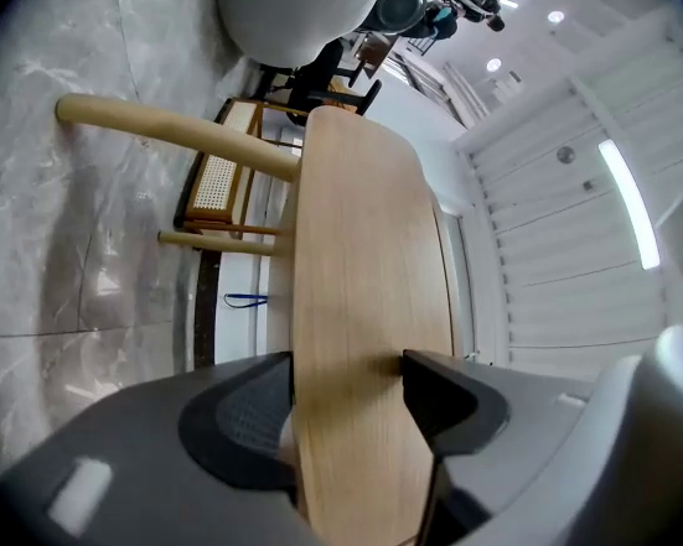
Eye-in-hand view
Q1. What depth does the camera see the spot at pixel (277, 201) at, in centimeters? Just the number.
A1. 105.3

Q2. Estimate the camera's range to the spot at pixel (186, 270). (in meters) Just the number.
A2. 0.711

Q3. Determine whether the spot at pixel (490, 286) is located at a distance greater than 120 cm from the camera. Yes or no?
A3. yes

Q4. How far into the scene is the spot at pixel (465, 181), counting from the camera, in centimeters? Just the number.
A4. 220.5

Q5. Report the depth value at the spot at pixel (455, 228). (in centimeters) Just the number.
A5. 218.4

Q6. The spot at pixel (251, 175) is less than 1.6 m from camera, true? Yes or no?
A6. yes

